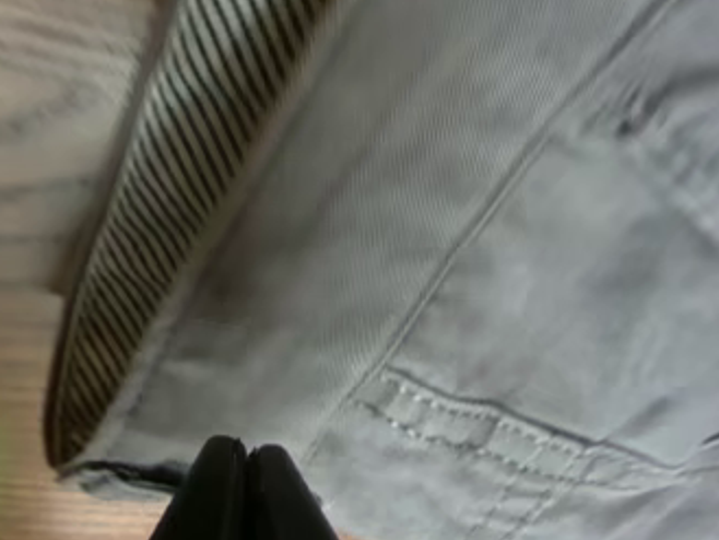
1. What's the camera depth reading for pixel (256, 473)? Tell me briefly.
The camera sees pixel (256, 473) at a depth of 8.2 centimetres.
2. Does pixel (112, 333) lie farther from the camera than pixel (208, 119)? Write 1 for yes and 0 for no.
1
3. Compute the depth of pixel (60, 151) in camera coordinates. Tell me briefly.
From the lens, pixel (60, 151) is about 10.3 centimetres away.
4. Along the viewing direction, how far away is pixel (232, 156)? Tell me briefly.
The picture puts pixel (232, 156) at a depth of 10.8 centimetres.
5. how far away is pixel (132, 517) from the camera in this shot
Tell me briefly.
The camera is separated from pixel (132, 517) by 20.0 centimetres.
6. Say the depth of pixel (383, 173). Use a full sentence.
From the look of it, pixel (383, 173) is 11.8 centimetres from the camera.
